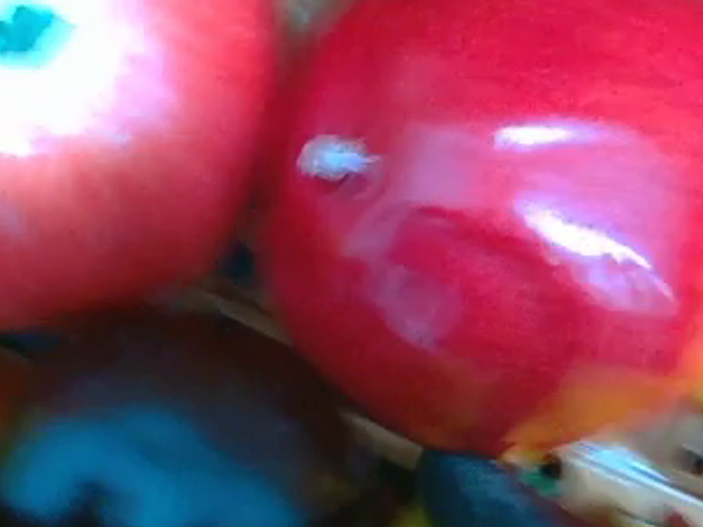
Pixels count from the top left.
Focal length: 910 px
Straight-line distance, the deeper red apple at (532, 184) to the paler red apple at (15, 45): 66 millimetres.
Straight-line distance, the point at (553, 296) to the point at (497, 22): 35 millimetres.
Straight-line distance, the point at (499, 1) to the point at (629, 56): 17 millimetres.
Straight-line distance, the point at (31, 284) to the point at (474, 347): 59 millimetres.
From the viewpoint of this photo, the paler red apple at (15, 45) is 112 millimetres away.
